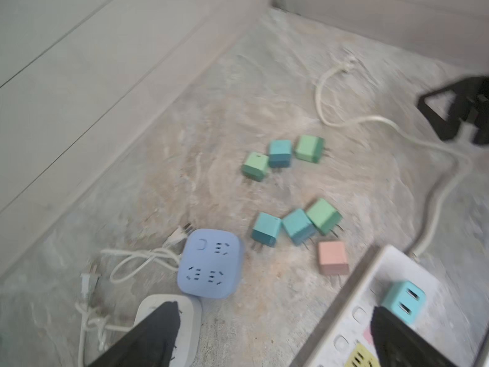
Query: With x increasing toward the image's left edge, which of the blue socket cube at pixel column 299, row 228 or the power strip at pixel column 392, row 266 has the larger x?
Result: The blue socket cube.
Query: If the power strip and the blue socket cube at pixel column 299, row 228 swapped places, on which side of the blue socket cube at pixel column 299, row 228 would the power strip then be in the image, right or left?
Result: Left.
